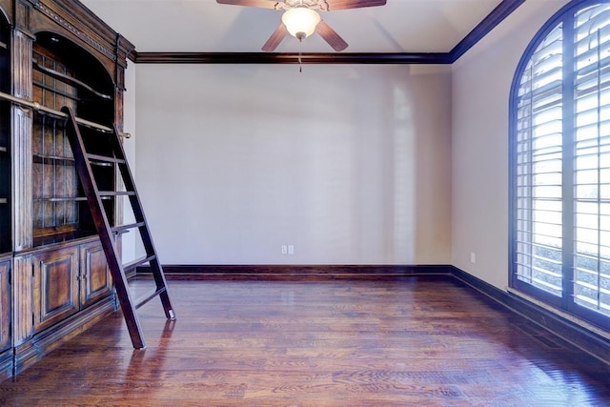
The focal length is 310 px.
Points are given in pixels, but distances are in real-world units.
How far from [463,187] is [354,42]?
90.3 inches

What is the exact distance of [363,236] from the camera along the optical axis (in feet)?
14.0

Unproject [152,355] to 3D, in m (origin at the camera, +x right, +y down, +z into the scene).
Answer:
(-1.12, 1.11, 2.28)

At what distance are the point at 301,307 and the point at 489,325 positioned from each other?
1.74 meters

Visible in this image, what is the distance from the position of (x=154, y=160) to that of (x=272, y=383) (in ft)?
11.1

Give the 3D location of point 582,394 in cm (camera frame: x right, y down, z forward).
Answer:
(166, 114, 185)

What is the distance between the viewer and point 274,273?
423 centimetres

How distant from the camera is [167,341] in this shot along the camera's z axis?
248cm

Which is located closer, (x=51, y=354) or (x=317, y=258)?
(x=51, y=354)

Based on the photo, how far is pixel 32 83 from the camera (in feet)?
8.43

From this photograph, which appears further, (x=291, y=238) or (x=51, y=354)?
(x=291, y=238)

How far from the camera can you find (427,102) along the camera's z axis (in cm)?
426

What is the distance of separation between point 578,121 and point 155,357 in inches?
141

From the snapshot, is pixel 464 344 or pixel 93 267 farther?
pixel 93 267

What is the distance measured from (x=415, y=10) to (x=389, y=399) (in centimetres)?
345

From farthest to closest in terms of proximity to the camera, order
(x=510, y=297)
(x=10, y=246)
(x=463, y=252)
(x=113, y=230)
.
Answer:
(x=463, y=252) → (x=510, y=297) → (x=113, y=230) → (x=10, y=246)

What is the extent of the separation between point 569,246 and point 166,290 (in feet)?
11.2

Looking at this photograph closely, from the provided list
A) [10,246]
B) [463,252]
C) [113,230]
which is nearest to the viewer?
[10,246]

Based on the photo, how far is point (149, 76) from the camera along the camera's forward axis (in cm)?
420

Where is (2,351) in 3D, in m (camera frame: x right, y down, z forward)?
(-1.95, 0.95, 2.00)

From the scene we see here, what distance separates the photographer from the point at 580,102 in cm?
232

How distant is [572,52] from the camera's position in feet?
7.82

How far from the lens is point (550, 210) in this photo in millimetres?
2607
